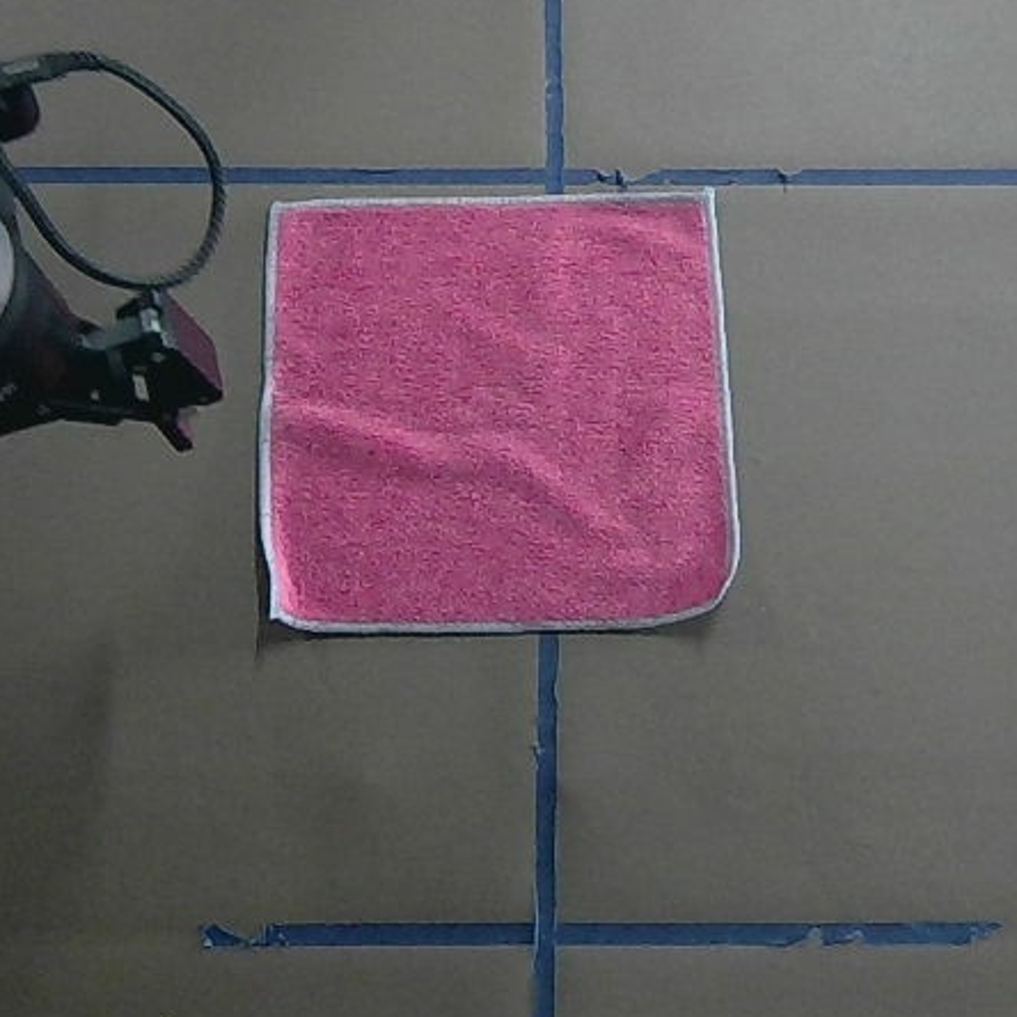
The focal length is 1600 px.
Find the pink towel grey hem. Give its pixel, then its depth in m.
(482, 413), 0.844 m
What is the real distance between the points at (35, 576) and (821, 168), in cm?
47.4
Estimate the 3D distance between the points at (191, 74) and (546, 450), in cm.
30.9
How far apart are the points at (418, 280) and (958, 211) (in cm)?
30.2
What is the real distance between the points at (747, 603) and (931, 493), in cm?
11.3
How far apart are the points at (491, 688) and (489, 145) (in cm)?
30.4
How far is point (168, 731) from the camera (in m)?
0.789
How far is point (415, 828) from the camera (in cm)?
76.9
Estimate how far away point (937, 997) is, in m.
0.748
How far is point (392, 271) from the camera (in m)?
0.870
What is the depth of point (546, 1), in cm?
93.7
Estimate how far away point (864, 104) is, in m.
0.915
